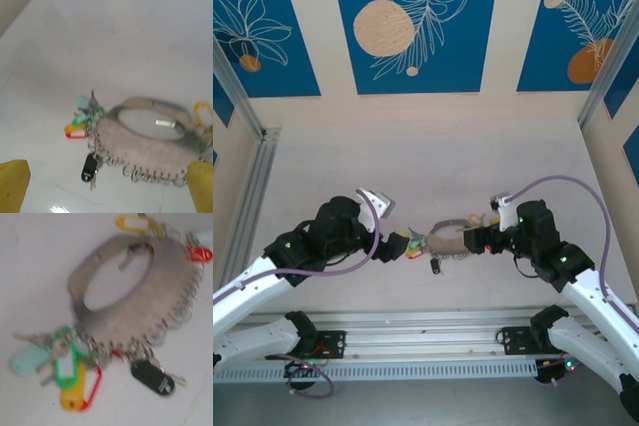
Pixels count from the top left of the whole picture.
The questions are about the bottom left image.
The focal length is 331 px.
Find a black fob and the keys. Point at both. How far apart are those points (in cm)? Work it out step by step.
Black fob: at (152, 376), depth ~ 33.6 cm
Keys: at (69, 369), depth ~ 32.8 cm
Difference across the image ~ 8.4 cm
Depth difference = 33.6 - 32.8 = 0.8 cm
Total distance = sqrt(difference across the image**2 + depth difference**2) = sqrt(8.4**2 + 0.8**2) = 8.4 cm
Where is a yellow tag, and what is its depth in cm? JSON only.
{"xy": [132, 222], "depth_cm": 43.2}
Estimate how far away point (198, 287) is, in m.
0.395
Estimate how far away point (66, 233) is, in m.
0.413
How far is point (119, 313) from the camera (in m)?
0.366
